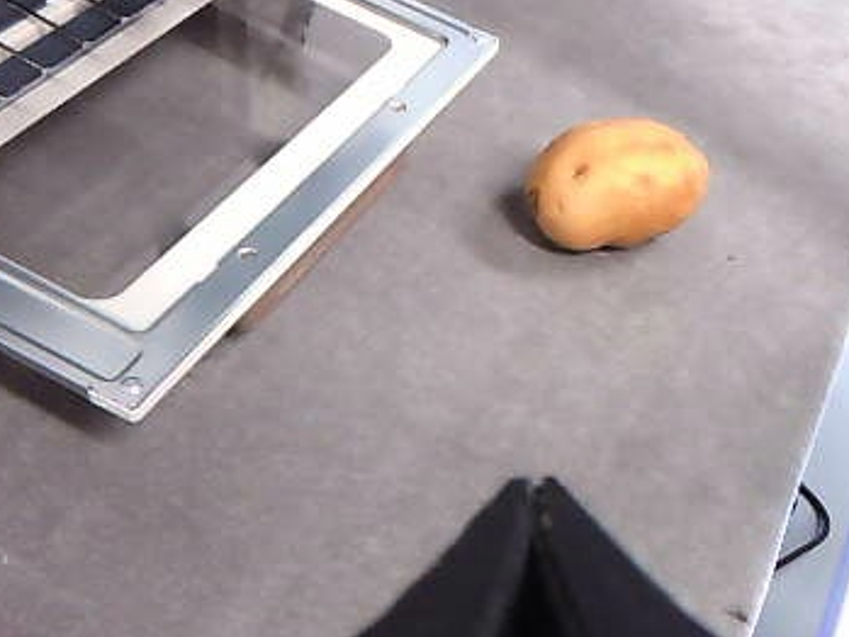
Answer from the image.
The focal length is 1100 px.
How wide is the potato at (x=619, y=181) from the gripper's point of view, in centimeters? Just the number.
6.1

